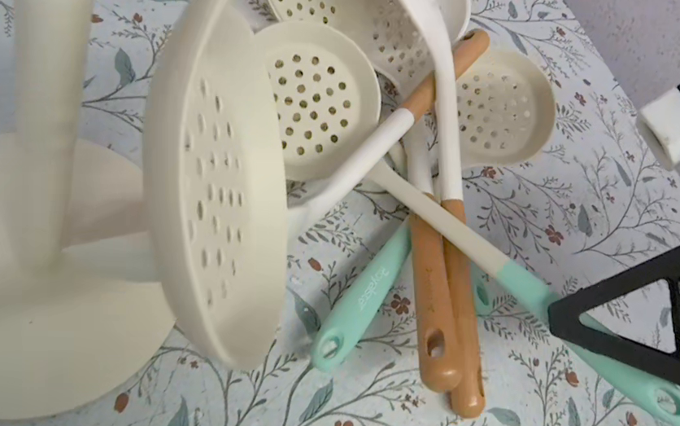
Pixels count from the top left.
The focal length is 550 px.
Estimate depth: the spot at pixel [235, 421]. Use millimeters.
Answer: 282 millimeters
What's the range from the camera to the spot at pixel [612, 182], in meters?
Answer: 0.523 meters
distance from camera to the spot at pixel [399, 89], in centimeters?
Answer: 44.2 centimeters
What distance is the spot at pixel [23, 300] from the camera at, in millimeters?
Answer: 267 millimeters
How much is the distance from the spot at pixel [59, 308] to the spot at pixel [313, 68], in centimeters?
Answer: 22.1 centimeters
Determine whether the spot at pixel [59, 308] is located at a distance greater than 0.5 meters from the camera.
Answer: no
